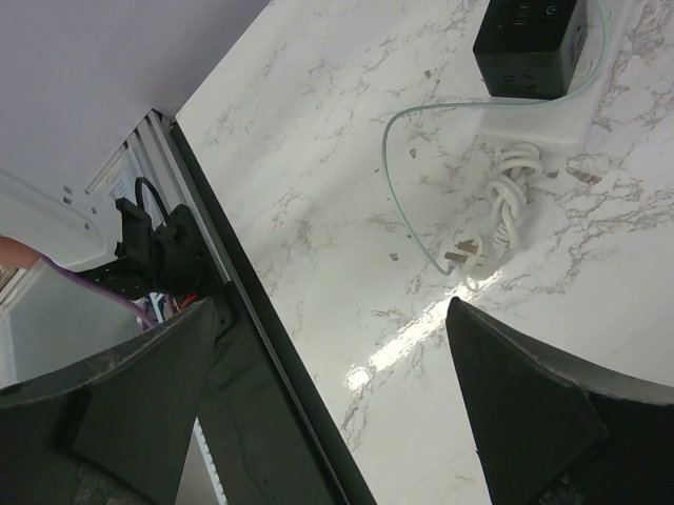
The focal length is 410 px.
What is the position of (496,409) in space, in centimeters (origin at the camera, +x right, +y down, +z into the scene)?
(4.1, 4.0, 10.5)

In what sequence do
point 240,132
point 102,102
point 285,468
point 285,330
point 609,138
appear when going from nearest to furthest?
point 609,138 → point 285,468 → point 285,330 → point 240,132 → point 102,102

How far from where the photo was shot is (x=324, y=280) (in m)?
0.423

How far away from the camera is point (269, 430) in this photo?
41.2 centimetres

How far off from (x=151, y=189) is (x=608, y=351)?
53.9 cm

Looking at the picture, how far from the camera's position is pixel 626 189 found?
11.96 inches

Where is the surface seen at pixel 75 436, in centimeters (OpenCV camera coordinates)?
(-4.5, 3.2, 7.1)

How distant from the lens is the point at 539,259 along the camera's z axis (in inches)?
12.74

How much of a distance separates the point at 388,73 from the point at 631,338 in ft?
1.089

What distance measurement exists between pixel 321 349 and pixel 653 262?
0.280 metres

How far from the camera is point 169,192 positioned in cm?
58.7

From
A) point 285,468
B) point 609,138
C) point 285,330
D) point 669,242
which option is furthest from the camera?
point 285,330

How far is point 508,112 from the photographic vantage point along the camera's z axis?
33.4cm

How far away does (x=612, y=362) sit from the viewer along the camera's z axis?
0.936ft

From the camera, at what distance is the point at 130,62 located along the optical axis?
0.597 metres

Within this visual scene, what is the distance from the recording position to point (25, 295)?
74.5 centimetres

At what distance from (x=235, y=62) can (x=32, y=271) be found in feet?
1.774

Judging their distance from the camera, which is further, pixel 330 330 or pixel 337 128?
pixel 337 128

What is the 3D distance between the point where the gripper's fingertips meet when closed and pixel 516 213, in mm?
234

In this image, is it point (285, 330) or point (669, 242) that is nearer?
point (669, 242)

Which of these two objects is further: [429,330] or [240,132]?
[240,132]

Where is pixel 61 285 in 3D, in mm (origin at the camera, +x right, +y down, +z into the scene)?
(-463, 55, 690)

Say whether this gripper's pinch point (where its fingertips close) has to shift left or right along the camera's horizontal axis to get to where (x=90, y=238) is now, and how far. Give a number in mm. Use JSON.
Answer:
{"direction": "left", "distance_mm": 208}

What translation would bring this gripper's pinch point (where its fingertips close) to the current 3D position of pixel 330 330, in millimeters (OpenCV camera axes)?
(-3, 56, 258)

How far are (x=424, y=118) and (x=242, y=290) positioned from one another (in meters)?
0.274

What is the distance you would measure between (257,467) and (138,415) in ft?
1.196

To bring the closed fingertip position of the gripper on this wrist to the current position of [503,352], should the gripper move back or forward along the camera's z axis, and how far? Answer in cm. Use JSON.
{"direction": "back", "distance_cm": 5.0}
